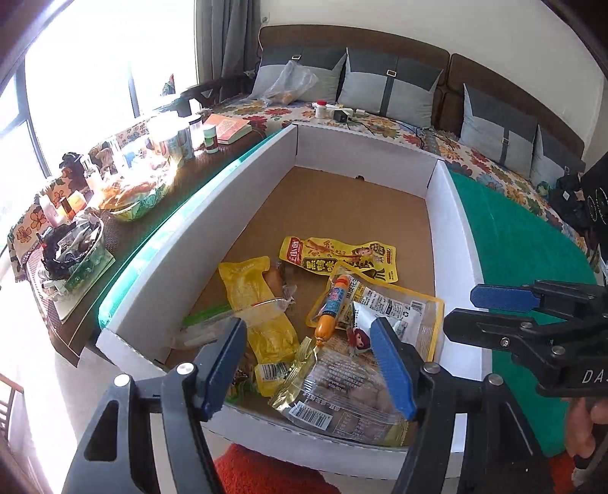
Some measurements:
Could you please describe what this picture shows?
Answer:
An open white box holding several packaged items sits in a room with a cushioned sofa or bed, with black and blue gripper jaws in the foreground.
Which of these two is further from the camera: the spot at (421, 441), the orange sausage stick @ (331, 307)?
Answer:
The orange sausage stick @ (331, 307)
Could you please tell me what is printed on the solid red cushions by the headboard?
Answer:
The cushions are grey, not red.
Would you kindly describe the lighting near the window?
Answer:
Bright daylight comes through the window and leaves that area overexposed.
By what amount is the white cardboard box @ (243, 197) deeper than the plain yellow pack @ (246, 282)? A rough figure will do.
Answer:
6 cm
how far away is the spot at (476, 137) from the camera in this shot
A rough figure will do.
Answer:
93 cm
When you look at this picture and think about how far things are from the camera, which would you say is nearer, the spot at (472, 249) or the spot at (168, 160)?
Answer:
The spot at (472, 249)
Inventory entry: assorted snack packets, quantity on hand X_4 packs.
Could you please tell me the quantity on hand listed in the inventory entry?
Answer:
X_4 packs
